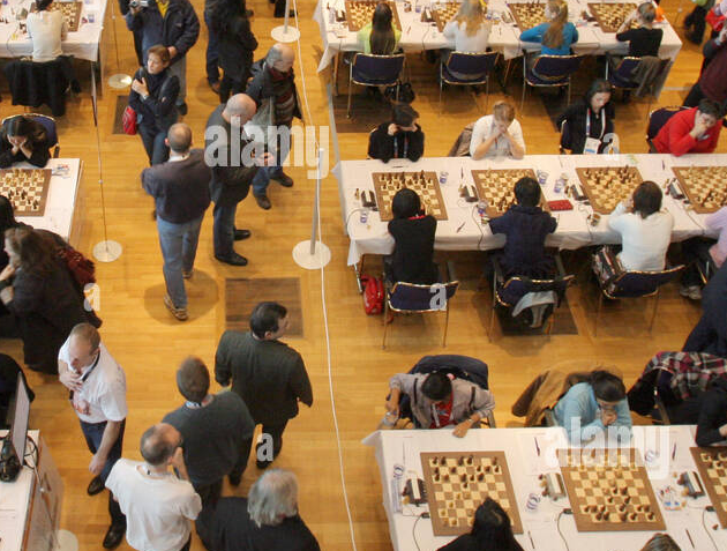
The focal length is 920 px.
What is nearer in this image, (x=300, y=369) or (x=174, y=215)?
(x=300, y=369)

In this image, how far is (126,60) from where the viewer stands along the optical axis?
9.34 meters

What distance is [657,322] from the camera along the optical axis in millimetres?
7550

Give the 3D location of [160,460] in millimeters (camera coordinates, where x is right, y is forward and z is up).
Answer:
(-951, 4314, -860)

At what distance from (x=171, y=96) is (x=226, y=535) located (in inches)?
148

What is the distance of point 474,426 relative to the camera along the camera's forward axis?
5.80 meters

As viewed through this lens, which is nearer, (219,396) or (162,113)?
(219,396)

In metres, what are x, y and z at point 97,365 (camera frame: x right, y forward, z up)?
(-1.43, 4.89, -0.48)

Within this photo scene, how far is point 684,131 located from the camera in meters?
7.57

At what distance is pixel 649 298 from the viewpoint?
770 cm

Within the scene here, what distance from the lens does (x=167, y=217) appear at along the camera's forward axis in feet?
20.4

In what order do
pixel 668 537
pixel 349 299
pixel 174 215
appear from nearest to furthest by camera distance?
1. pixel 668 537
2. pixel 174 215
3. pixel 349 299

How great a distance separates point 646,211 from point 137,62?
5.37m

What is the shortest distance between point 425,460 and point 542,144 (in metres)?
4.38

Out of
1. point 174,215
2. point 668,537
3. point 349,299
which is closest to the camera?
point 668,537

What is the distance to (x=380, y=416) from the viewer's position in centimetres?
665

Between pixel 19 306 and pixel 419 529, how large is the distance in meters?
2.72

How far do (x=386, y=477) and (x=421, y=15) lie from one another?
16.3 feet

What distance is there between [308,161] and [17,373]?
3870 millimetres

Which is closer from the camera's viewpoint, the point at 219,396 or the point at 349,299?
the point at 219,396

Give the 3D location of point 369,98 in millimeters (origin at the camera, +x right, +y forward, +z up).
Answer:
(56, 9172, 1768)

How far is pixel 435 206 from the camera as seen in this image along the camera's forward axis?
22.7 feet

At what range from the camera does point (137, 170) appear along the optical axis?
26.9 ft
